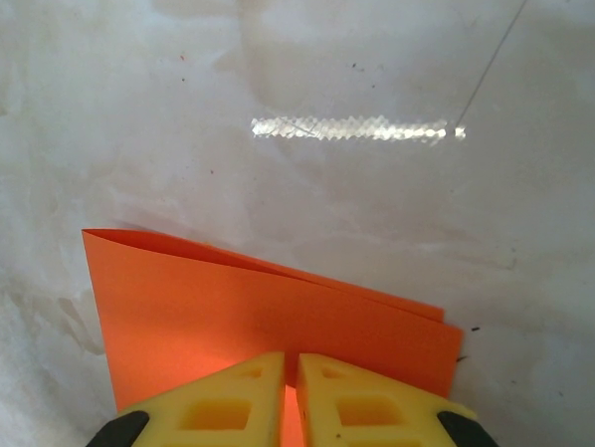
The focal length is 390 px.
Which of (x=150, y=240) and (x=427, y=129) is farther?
(x=150, y=240)

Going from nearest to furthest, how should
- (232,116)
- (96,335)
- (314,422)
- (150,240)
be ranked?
(314,422), (232,116), (150,240), (96,335)

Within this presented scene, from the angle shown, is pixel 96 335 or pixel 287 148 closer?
pixel 287 148

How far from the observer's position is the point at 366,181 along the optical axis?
2.87 inches

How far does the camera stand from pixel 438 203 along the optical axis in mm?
68

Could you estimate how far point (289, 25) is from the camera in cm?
7.2

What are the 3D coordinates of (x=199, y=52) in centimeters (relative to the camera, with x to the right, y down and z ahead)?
(-2.1, -3.6, 8.2)

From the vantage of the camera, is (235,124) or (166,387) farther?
(166,387)

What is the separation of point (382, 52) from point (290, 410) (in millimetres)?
84

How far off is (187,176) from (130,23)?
3.7 cm

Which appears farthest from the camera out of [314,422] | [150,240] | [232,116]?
[150,240]

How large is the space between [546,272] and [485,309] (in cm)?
1.2

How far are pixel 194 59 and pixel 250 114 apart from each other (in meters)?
0.018

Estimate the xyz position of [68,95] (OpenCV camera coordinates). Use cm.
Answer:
(-6.3, -3.5, 10.6)

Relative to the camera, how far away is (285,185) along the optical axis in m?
0.081

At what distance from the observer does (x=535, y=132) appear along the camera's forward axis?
0.192ft

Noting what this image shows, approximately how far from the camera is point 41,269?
0.139 meters

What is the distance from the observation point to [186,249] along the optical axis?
99 mm

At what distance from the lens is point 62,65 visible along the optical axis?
104mm

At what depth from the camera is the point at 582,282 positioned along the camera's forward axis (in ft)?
0.200

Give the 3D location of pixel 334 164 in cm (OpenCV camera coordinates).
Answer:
(0.7, -1.1, 7.5)

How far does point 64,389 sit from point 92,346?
3.9 centimetres

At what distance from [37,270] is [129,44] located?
0.095 m
